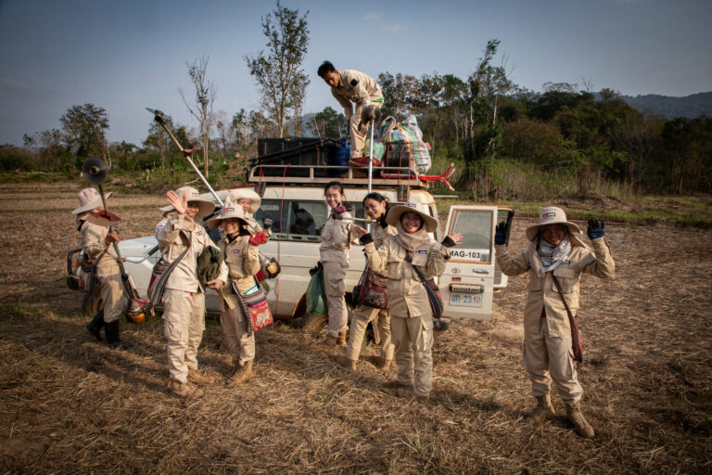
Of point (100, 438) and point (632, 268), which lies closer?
point (100, 438)

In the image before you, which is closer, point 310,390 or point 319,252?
point 310,390

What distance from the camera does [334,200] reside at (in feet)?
15.0

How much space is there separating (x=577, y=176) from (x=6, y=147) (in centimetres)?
5873

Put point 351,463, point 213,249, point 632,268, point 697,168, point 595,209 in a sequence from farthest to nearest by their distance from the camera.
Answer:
point 697,168, point 595,209, point 632,268, point 213,249, point 351,463

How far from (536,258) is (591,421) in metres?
1.45

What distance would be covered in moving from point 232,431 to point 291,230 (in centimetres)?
249

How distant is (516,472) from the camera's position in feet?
8.99

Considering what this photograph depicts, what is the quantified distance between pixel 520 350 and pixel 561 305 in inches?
76.4

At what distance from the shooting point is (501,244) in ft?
11.5

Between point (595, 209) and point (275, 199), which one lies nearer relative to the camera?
point (275, 199)

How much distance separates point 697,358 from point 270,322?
489 cm

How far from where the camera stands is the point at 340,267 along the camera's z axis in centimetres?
452

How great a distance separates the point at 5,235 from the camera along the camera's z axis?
1223 centimetres

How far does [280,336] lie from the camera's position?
5141 millimetres

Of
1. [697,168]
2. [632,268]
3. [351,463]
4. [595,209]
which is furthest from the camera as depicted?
[697,168]

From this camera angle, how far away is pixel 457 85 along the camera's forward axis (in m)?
38.0

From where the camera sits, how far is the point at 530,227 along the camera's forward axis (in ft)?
11.2

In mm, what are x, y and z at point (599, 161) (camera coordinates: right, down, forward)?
(14878, -4619, 24312)

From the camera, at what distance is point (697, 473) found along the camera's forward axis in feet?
9.00

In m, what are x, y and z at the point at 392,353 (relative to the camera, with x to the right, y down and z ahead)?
(0.41, 1.30, 4.46)

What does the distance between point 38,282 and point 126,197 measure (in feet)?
66.0

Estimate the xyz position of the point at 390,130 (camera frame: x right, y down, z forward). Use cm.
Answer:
(44, -135, 502)
